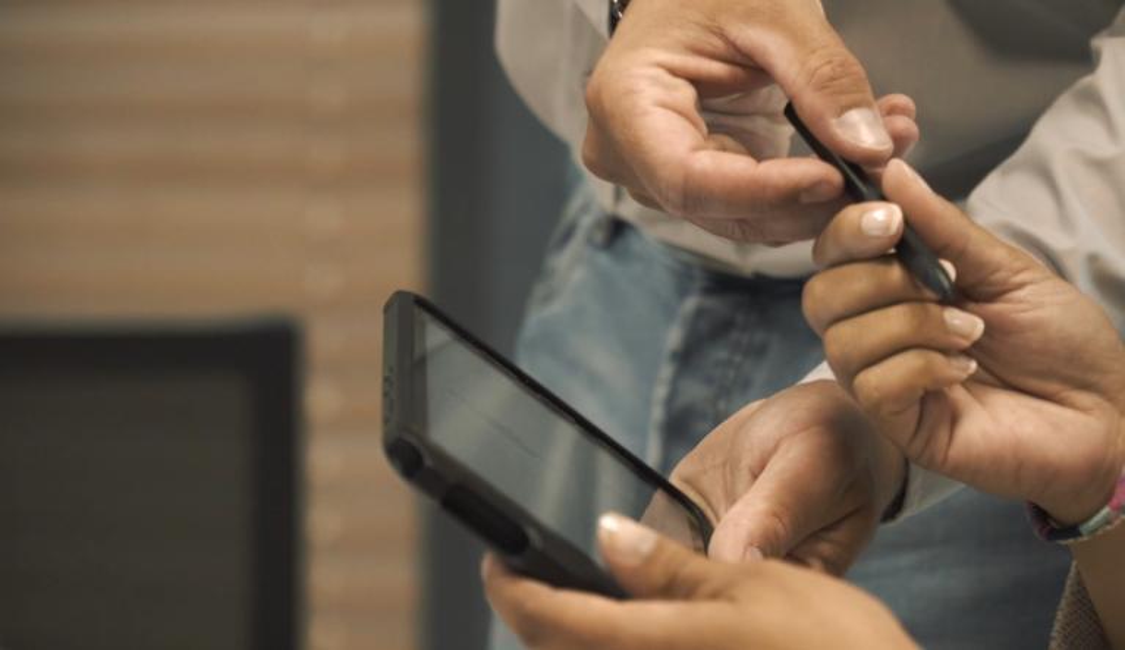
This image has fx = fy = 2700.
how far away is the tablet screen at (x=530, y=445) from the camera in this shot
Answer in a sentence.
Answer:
Along the camera's viewing axis, the tablet screen at (x=530, y=445) is 112 cm out.
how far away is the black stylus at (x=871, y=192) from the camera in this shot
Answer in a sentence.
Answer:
Along the camera's viewing axis, the black stylus at (x=871, y=192) is 115 cm out.
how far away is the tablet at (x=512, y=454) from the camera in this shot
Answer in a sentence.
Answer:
Along the camera's viewing axis, the tablet at (x=512, y=454) is 109 cm out.
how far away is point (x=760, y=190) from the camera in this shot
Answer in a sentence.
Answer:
Along the camera's viewing axis, point (x=760, y=190) is 116 cm out.
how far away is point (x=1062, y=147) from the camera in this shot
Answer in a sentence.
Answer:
Along the camera's viewing axis, point (x=1062, y=147) is 137 cm out.
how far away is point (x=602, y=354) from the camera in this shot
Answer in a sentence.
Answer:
Along the camera's viewing axis, point (x=602, y=354) is 158 cm out.
